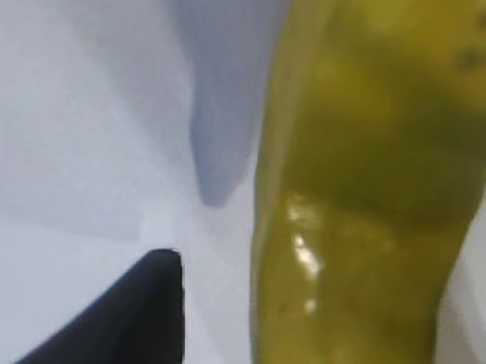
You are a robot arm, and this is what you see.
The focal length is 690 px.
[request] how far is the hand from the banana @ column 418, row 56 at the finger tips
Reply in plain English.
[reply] Straight-line range from the fingertips to the banana @ column 418, row 56: 61 millimetres.
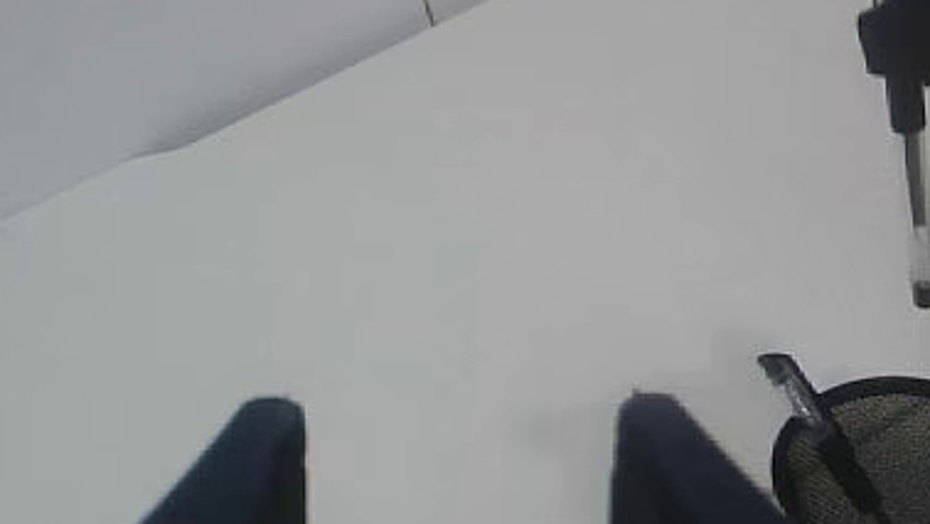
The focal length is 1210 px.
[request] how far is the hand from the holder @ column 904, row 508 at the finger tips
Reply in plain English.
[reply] Straight-line range from the fingertips to the holder @ column 904, row 508: 384 millimetres.
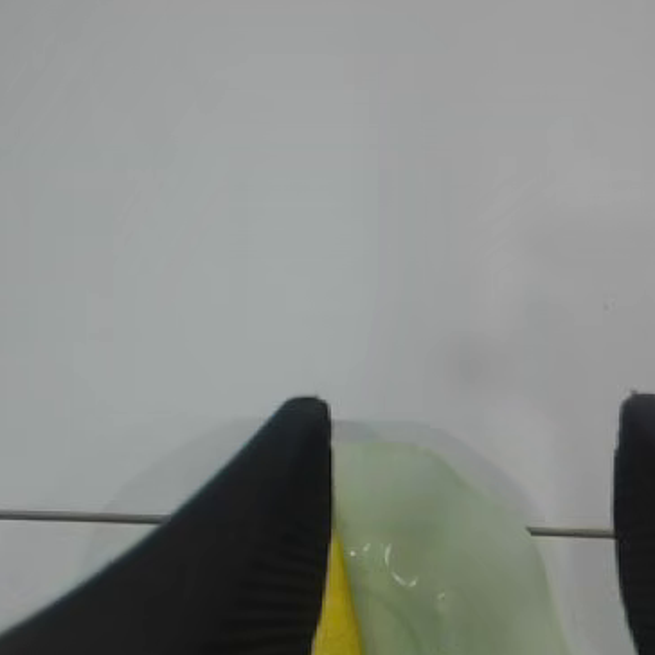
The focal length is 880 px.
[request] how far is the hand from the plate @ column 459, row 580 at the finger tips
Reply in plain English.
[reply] Straight-line range from the fingertips to the plate @ column 459, row 580: 397 millimetres.
